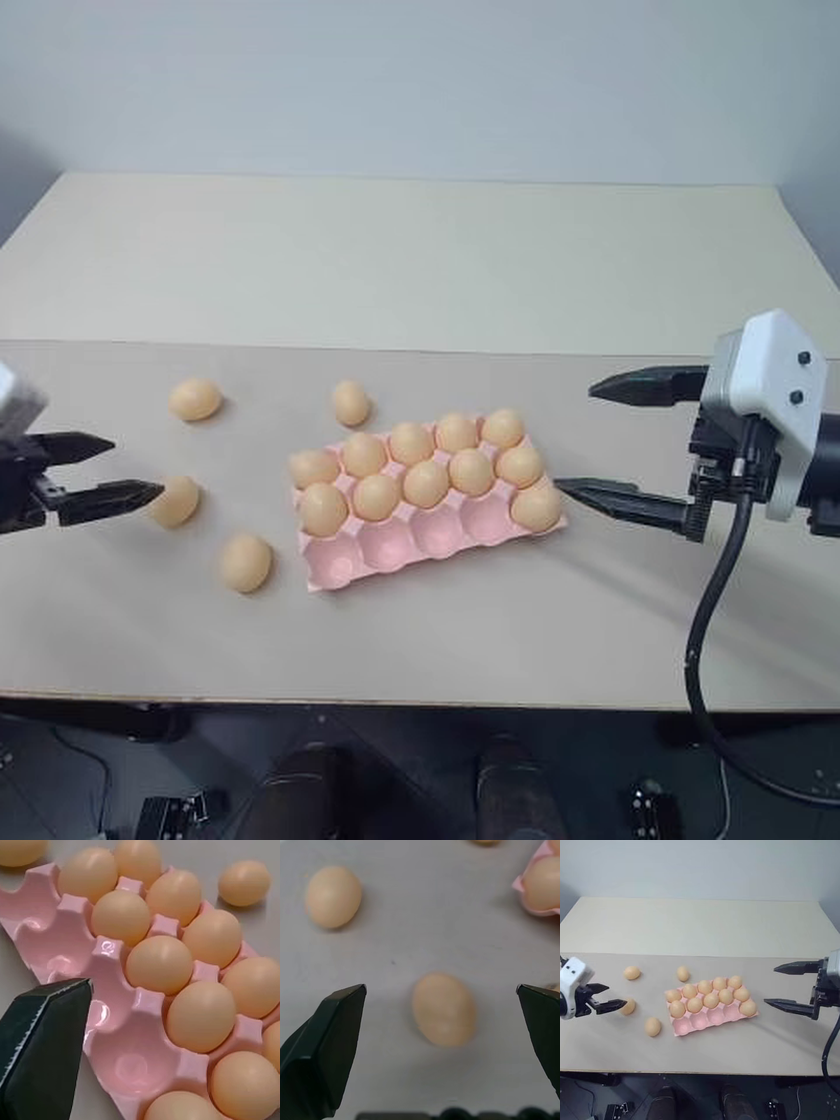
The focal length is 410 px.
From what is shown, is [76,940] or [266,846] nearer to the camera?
[76,940]

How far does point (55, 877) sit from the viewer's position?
0.968 feet

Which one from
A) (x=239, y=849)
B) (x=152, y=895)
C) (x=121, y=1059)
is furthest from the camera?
(x=239, y=849)

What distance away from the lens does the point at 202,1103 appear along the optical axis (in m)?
0.20

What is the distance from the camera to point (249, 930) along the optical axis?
322 mm

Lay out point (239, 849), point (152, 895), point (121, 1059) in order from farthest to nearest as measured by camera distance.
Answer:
point (239, 849) > point (152, 895) > point (121, 1059)

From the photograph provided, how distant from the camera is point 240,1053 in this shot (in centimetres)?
22.6

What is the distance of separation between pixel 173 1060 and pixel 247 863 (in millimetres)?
178

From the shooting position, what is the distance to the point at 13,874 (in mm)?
321

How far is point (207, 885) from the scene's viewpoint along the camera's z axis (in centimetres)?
34.1

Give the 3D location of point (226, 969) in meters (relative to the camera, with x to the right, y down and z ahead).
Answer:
(0.059, -0.008, 0.275)

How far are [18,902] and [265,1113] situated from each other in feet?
0.68

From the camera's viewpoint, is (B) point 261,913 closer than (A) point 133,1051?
No

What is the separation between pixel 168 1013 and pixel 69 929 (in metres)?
0.09

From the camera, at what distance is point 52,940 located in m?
0.28

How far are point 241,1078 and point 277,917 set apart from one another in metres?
0.17

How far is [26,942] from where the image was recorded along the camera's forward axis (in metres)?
0.27

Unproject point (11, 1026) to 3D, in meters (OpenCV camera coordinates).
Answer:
(-0.021, 0.008, 0.071)

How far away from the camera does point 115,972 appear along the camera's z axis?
254mm

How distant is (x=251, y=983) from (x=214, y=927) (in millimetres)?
46

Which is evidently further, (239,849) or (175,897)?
(239,849)

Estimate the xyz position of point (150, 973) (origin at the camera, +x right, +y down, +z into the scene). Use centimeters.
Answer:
(0.7, -0.4, 24.5)
